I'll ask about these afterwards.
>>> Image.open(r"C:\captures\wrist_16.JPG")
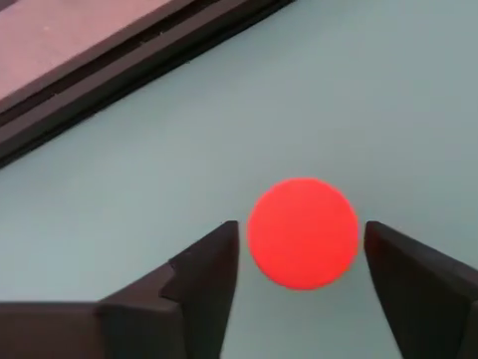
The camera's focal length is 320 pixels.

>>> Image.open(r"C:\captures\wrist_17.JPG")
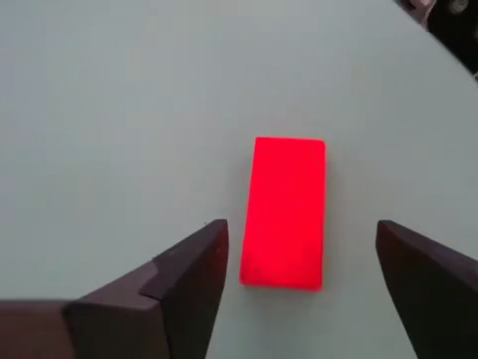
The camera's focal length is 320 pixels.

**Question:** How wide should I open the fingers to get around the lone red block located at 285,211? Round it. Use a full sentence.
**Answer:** The width of the lone red block located at 285,211 is 3 centimetres.

